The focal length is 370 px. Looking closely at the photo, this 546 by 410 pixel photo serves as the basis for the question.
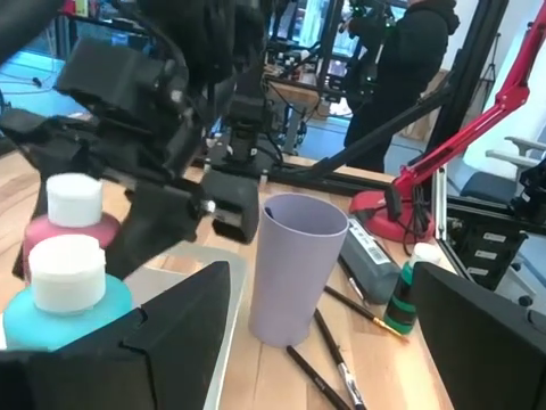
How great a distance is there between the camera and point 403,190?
612 millimetres

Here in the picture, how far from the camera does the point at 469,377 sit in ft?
0.253

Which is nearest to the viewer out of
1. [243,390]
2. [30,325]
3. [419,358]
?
[30,325]

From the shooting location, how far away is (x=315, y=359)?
33.9 cm

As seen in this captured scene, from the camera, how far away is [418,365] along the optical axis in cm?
35.2

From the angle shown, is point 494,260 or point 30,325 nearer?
point 30,325

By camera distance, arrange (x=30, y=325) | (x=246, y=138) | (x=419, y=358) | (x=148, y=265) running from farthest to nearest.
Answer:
(x=246, y=138) → (x=148, y=265) → (x=419, y=358) → (x=30, y=325)

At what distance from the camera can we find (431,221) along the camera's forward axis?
60.7cm

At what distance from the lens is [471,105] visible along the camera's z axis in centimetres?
62.7

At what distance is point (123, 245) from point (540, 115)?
13.844 feet

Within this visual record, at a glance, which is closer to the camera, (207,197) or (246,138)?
(207,197)

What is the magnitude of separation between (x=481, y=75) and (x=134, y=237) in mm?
630

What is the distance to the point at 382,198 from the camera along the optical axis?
638 mm

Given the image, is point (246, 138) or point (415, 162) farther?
point (246, 138)

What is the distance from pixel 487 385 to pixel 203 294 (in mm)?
62

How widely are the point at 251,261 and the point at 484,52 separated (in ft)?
1.681

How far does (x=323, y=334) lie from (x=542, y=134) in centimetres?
410.5

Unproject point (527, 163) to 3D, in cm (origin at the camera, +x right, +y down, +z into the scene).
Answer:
(117.2, -19.2, 161.6)

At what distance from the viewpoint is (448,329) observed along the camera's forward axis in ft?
0.278

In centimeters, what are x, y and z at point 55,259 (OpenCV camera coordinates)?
(-8.6, 2.1, 15.0)

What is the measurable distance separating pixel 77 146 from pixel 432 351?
237 millimetres

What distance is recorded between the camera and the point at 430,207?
0.642 m

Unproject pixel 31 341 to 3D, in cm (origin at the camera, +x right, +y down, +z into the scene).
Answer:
(-9.4, 5.3, 14.7)
